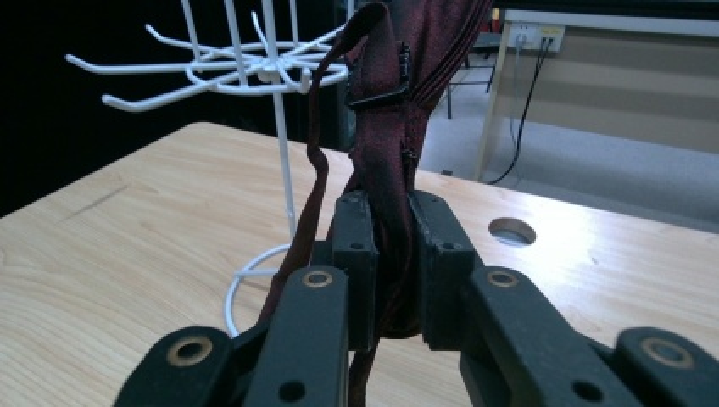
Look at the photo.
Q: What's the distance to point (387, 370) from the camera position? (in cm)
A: 27.5 cm
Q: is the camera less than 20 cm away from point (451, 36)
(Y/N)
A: Y
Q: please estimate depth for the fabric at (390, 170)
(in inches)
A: 3.6 in
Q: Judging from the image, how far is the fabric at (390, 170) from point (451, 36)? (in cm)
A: 3.9 cm
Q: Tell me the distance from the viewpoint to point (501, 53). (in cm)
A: 133.9 cm
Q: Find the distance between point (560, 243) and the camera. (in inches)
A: 15.2 in
